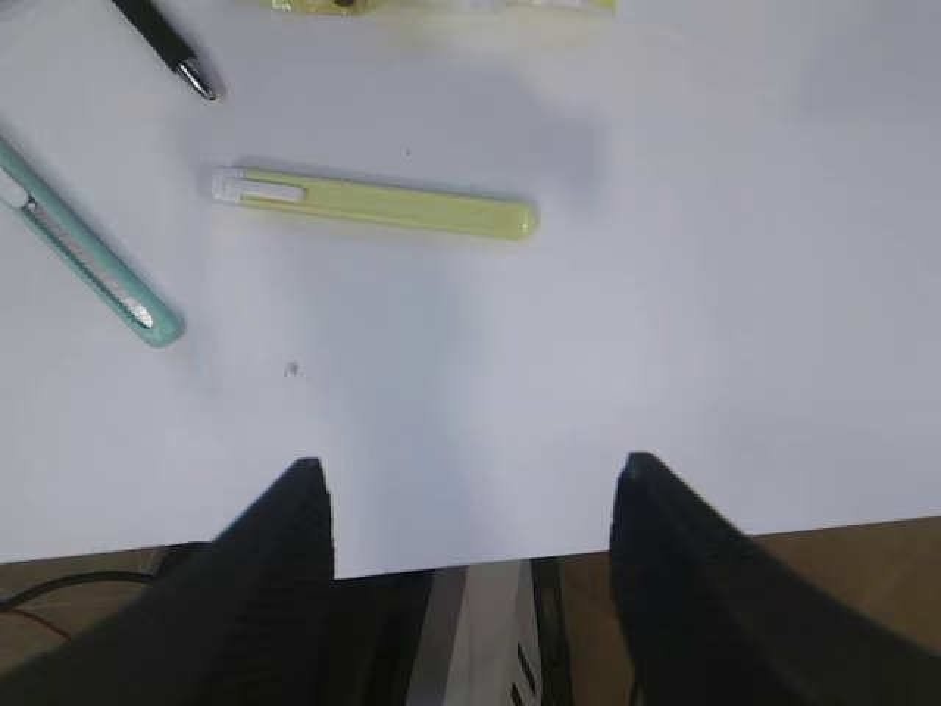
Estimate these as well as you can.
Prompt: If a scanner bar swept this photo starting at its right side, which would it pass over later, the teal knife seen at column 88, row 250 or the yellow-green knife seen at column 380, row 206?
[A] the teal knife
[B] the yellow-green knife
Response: A

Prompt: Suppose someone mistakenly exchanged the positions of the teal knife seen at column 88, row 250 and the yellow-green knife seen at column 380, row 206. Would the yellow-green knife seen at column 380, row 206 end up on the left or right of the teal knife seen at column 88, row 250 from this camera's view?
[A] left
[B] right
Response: A

